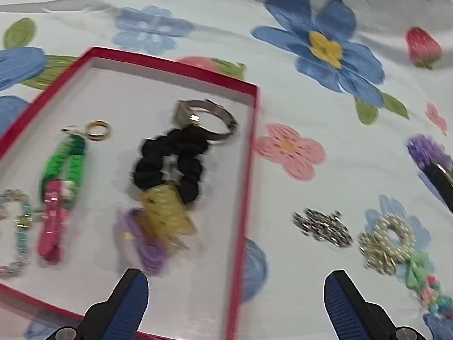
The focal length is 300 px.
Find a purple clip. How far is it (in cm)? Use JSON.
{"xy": [145, 253], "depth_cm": 19.1}
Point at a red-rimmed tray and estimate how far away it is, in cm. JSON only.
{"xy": [128, 90], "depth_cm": 30.4}
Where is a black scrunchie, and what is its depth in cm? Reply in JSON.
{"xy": [188, 141], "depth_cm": 25.4}
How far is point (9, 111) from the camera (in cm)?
22.5
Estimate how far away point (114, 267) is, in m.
0.193
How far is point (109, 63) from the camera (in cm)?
31.9
